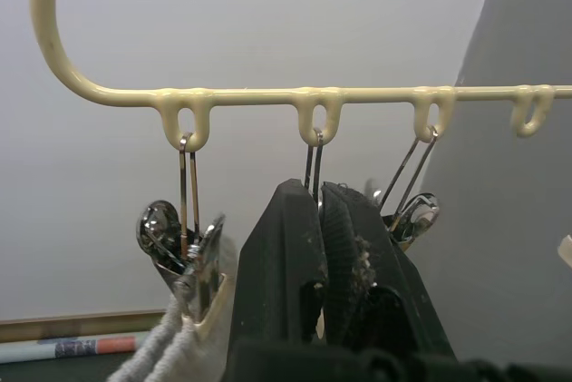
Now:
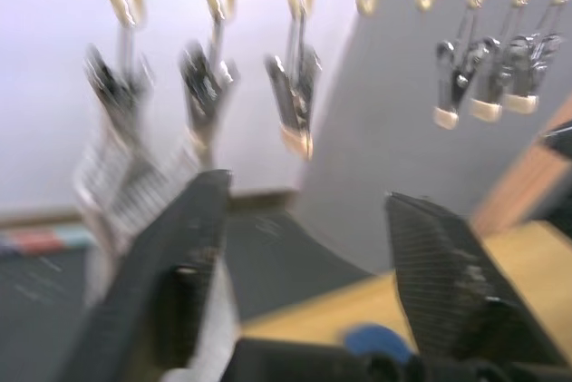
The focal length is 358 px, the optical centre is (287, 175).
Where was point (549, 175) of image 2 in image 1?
out of view
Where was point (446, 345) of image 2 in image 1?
on the gripper
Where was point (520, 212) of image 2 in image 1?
out of view
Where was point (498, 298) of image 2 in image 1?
on the gripper
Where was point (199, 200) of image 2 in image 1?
on the gripper
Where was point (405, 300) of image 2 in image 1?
on the gripper
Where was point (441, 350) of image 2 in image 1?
on the gripper
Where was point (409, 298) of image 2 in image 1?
on the gripper
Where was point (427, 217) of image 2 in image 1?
on the gripper
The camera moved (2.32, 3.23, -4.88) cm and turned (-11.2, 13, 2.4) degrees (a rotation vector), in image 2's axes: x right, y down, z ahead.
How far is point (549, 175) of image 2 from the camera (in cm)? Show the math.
In image 1: out of view, so can't triangulate
Depth ≈ 48.3 cm
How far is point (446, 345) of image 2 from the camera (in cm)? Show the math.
In image 1: it moves with the camera, so can't triangulate
Depth ≈ 6.8 cm
